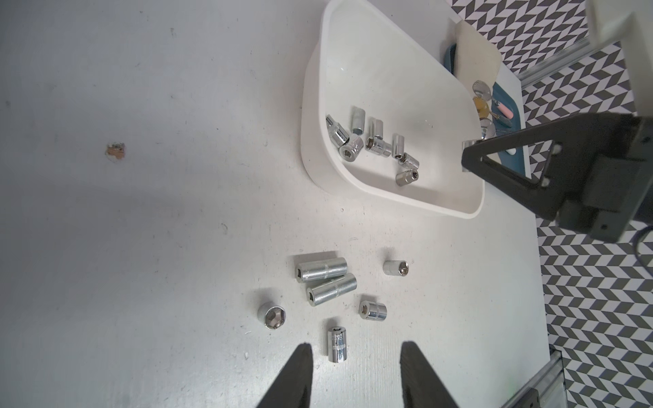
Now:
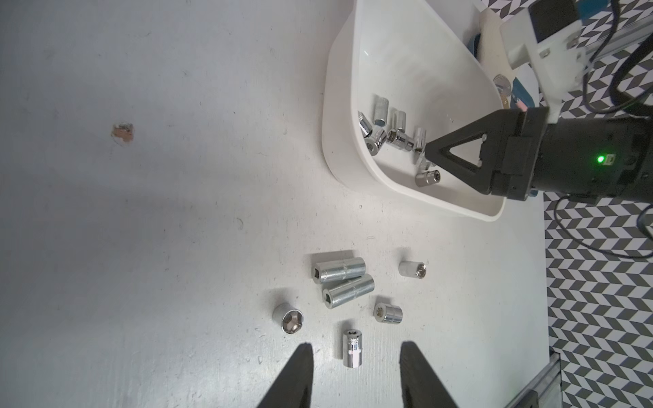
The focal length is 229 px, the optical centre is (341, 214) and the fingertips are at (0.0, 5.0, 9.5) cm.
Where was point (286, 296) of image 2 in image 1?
[271, 296]
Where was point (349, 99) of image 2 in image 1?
[318, 112]
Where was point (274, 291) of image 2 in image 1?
[259, 291]
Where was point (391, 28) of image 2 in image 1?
[361, 46]
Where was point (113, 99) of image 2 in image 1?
[106, 122]
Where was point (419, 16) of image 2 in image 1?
[385, 33]
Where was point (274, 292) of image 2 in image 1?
[259, 292]
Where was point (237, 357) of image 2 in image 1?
[224, 353]
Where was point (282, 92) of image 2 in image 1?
[262, 109]
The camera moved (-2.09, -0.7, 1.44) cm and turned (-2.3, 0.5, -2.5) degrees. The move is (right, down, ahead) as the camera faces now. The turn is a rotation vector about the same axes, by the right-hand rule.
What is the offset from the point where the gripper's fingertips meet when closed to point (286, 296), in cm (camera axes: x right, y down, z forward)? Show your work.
Same point in image 1: (271, 296)
Lens distortion: small
Without the rotation = (271, 296) rotated by (2.3, -0.5, 2.5) degrees = (266, 283)
Disparity in x = 266 - 286 = -20 px
Pixels from centre = 266 - 341 = -75 px
Depth = (focal length * move right - pixels from centre * move ahead) / disparity = (229 * (-2.09) - (-75) * 1.44) / (-20) = (-478.61 - (-108)) / (-20) = -370.61 / (-20) = 18.5 cm
Right of the camera: about -4.5 cm
Down from the camera: about 6.3 cm
Offset = (right, down, depth) - fingertips = (-4.5, 6.3, 18.5) - (0.0, 5.0, 9.5) = (-4.5, 1.3, 9.0) cm
If I closed now, would that point be between the fingertips? no
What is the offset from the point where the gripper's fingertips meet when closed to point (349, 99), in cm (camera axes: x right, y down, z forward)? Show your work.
Same point in image 1: (318, 112)
Lens distortion: small
Without the rotation = (318, 112) rotated by (2.3, -0.5, 2.5) degrees = (320, 100)
Disparity in x = 320 - 349 = -29 px
Pixels from centre = 320 - 341 = -21 px
Depth = (focal length * move right - pixels from centre * move ahead) / disparity = (229 * (-2.09) - (-21) * 1.44) / (-29) = (-478.61 - (-30.24)) / (-29) = -448.37 / (-29) = 15.5 cm
Right of the camera: about 0.6 cm
Down from the camera: about -7.3 cm
Offset = (right, down, depth) - fingertips = (0.6, -7.3, 15.5) - (0.0, 5.0, 9.5) = (0.6, -12.3, 6.0) cm
If I closed now, would that point be between the fingertips? no
